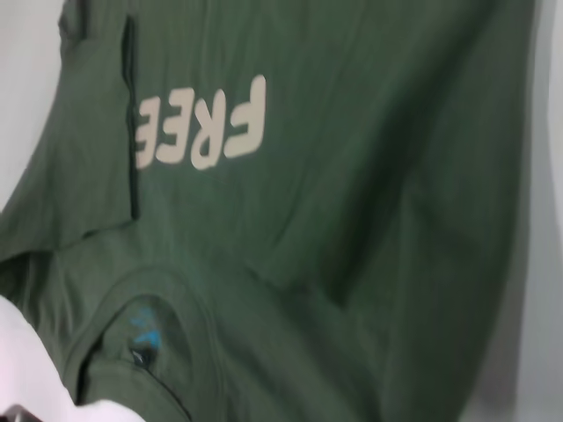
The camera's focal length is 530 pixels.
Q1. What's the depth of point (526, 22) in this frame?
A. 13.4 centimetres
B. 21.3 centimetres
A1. B.

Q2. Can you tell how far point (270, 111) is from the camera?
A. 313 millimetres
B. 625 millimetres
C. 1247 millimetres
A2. A.

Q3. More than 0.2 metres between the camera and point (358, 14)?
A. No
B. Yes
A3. B.

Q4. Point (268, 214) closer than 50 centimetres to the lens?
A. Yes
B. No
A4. A.

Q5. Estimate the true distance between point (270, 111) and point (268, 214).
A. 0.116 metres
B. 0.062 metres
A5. B.

